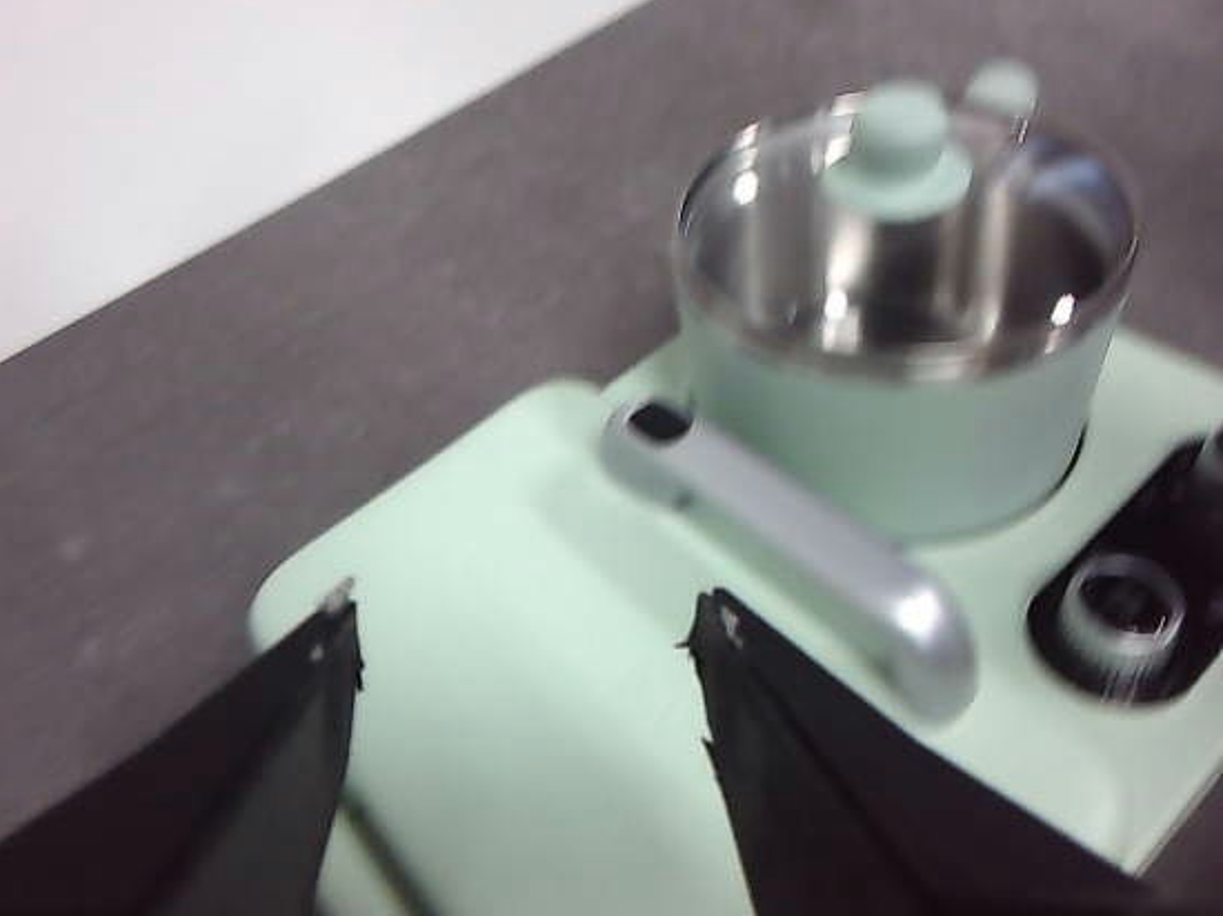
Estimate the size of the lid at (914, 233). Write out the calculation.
True span ~ 16.4 cm
Endpoints: (690, 296), (1117, 178)
Span in pixels = sqrt((1117 - 690)**2 + (296 - 178)**2) = 443 px
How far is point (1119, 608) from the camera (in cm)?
31.9
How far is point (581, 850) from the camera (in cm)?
28.4
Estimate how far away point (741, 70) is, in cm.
76.4
